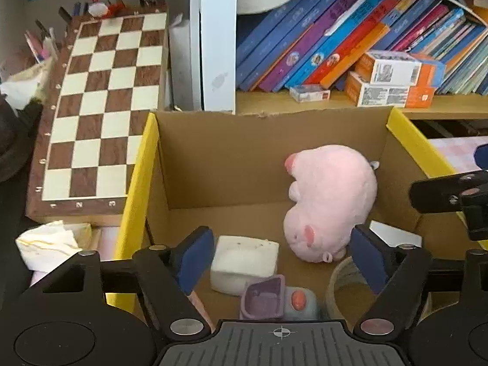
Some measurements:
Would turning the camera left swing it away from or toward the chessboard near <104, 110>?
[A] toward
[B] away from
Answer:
[A] toward
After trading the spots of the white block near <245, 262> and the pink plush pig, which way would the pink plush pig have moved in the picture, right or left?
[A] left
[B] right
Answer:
[A] left
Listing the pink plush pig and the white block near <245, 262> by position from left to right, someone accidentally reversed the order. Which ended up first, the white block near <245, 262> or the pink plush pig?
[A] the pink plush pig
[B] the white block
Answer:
[A] the pink plush pig
